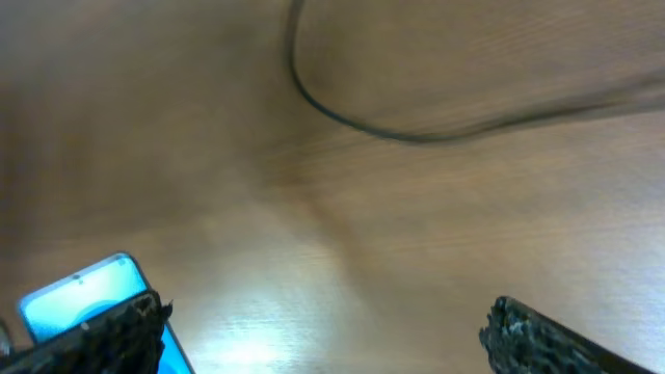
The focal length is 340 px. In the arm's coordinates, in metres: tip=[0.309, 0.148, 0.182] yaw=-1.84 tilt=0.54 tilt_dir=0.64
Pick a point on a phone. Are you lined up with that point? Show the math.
Phone: at (63, 304)
Spot straight below the gripper: (435, 208)
Error right in the image ~ -0.227 m
Error up in the image ~ -0.065 m
Image right, in the arm's axes = (cos(yaw), sin(yaw)) = (cos(-1.84), sin(-1.84)) = (-0.266, -0.964)
Image up, in the arm's axes = (-sin(yaw), cos(yaw)) = (0.964, -0.266)
Move = error right * image right + error up * image up = -0.227 * (-0.266, -0.964) + (-0.065) * (0.964, -0.266) = (-0.002, 0.236) m
Target = tip + move = (0.309, 0.148) + (-0.002, 0.236) = (0.307, 0.384) m
Distance to move = sqrt((-0.002)**2 + 0.236**2) = 0.236 m
Lined up (within 0.02 m)? 0.236 >= 0.02, so no
